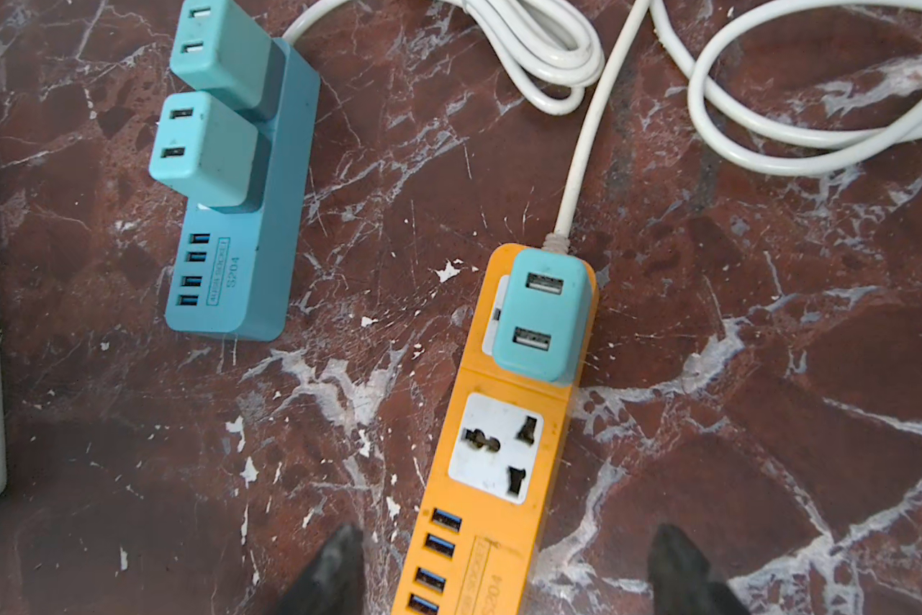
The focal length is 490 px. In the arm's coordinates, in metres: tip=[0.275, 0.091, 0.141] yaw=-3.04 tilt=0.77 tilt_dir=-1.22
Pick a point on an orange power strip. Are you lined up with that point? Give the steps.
Orange power strip: pixel (493, 471)
Going straight down, the gripper lands at: (571, 475)
Gap right in the image ≈ -0.029 m
Gap up in the image ≈ 0.003 m
Image right, in the arm's axes = (cos(yaw), sin(yaw)) = (cos(-3.04), sin(-3.04)) = (-0.995, -0.101)
Image up, in the arm's axes = (-sin(yaw), cos(yaw)) = (0.101, -0.995)
Move = gap right * image right + gap up * image up = -0.029 * (-0.995, -0.101) + 0.003 * (0.101, -0.995) = (0.029, 0.000) m
New position = tip + move = (0.275, 0.091) + (0.029, 0.000) = (0.304, 0.091) m
Distance to move = sqrt(0.029^2 + 0.000^2) = 0.029 m
Lined up (within 0.02 m)? 0.029 >= 0.02, so no
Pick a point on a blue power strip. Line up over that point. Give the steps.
Blue power strip: pixel (257, 266)
Going straight down, the gripper lands at: (571, 475)
Gap right in the image ≈ -0.155 m
Gap up in the image ≈ 0.092 m
Image right, in the arm's axes = (cos(yaw), sin(yaw)) = (cos(-3.04), sin(-3.04)) = (-0.995, -0.101)
Image up, in the arm's axes = (-sin(yaw), cos(yaw)) = (0.101, -0.995)
Move = gap right * image right + gap up * image up = -0.155 * (-0.995, -0.101) + 0.092 * (0.101, -0.995) = (0.164, -0.076) m
New position = tip + move = (0.275, 0.091) + (0.164, -0.076) = (0.439, 0.015) m
Distance to move = sqrt(0.164^2 + (-0.076)^2) = 0.181 m
Lined up to begin with (within 0.02 m)? 0.181 >= 0.02, so no
